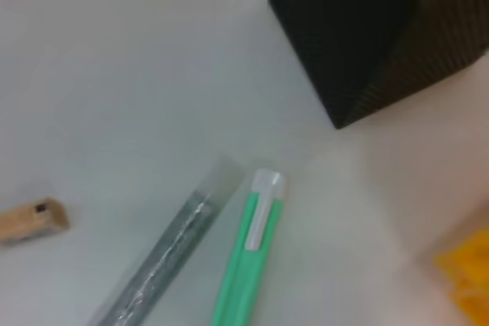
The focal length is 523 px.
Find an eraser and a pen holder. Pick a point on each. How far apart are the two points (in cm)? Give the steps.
Eraser: pixel (22, 221), depth ≈ 22.0 cm
Pen holder: pixel (367, 44), depth ≈ 17.5 cm
Difference in the image plane ≈ 14.4 cm
Depth difference = 22.0 - 17.5 = 4.5 cm
Total distance = √(difference in the image plane² + depth difference²) = √(14.4² + 4.5²) = 15.1 cm
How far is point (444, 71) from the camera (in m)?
0.225
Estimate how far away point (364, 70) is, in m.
0.186
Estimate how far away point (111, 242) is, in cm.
23.8
